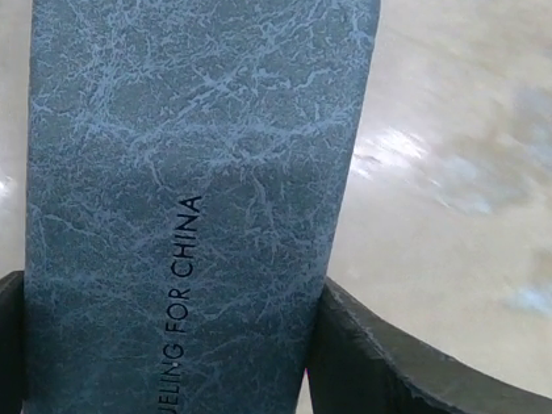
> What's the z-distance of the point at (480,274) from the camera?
0.191 m.
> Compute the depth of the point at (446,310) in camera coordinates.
0.193 m.
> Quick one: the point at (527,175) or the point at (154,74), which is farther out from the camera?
The point at (527,175).
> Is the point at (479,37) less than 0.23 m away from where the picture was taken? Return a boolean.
True
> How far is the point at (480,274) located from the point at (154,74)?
0.131 m.
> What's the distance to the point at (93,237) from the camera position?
0.113 m.
